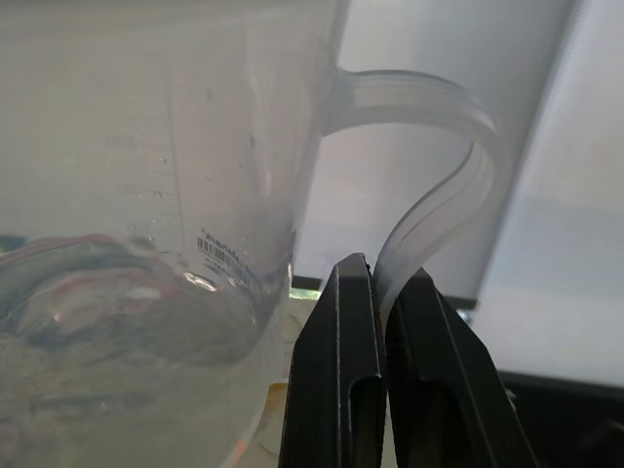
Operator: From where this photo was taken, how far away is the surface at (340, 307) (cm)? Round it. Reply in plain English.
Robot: The camera sees the surface at (340, 307) at a depth of 7 cm.
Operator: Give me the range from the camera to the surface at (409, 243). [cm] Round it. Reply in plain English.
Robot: In camera coordinates, the surface at (409, 243) has a depth of 8 cm.
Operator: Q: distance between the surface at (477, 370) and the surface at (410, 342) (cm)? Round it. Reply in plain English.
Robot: The vector from the surface at (477, 370) to the surface at (410, 342) has a length of 1 cm.
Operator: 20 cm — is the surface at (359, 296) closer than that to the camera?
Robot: Yes.
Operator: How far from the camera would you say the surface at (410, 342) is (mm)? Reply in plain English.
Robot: The z-distance from the camera to the surface at (410, 342) is 65 mm.
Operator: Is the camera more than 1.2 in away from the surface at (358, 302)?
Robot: Yes.
